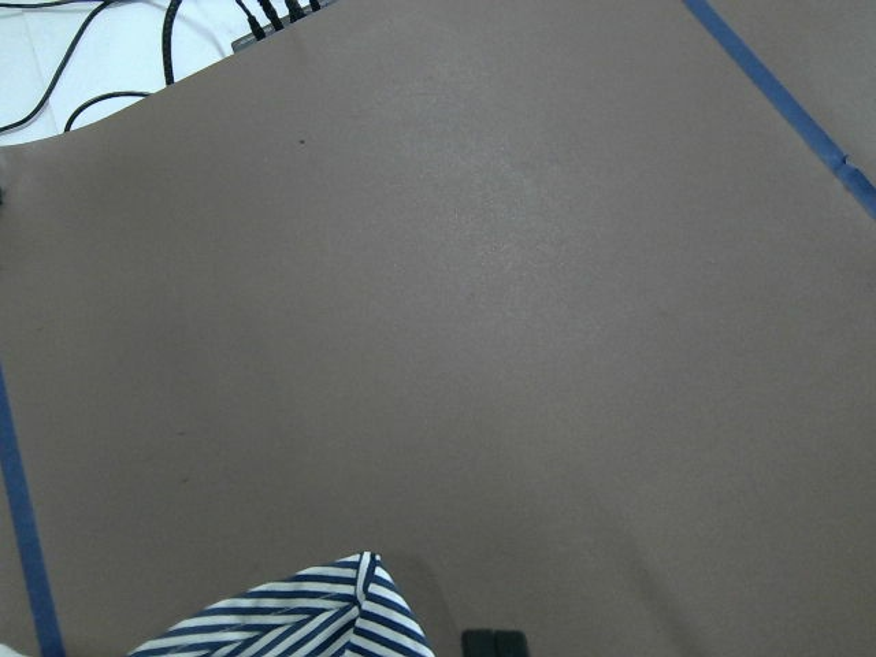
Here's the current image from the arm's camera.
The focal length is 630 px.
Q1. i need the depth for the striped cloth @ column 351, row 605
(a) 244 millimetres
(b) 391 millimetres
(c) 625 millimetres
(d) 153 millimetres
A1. (a) 244 millimetres

